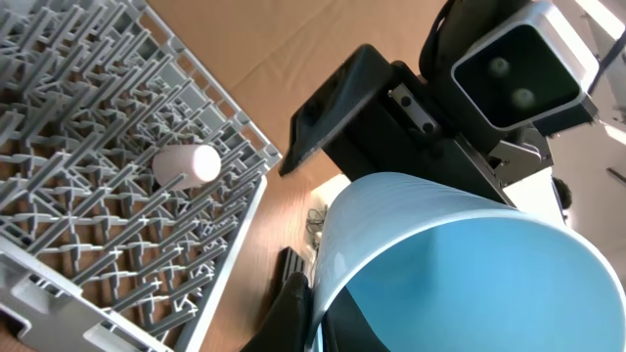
So how far away from us is the point at (578, 161) in this picture (inches)? Use a full sentence. Answer: The point at (578, 161) sits 143.1 inches from the camera.
Which is the more faraway one, the point at (400, 232) or the point at (104, 70)? Use a full sentence. Answer: Between the point at (104, 70) and the point at (400, 232), the one that lies farther from the camera is the point at (104, 70).
What's the length of the vector from the point at (104, 70) to the point at (40, 181) (inches)? Use a full sentence. Answer: The segment joining the point at (104, 70) and the point at (40, 181) has a length of 10.8 inches.
Based on this photo, what's the distance between the point at (400, 232) and the point at (12, 98) (inches)? Use a full sentence. Answer: Taking depth into account, the point at (400, 232) and the point at (12, 98) are 20.8 inches apart.
closer one? the point at (413, 155) / the point at (12, 98)
Use a full sentence. Answer: Of the point at (413, 155) and the point at (12, 98), the lower depth value goes to the point at (413, 155).
From the camera's point of view, is the point at (176, 54) more than 10 inches away? (yes/no) Answer: Yes
How far away from the viewer does the point at (40, 181) sit (inches)? Use a full sentence. Answer: The point at (40, 181) sits 13.6 inches from the camera.
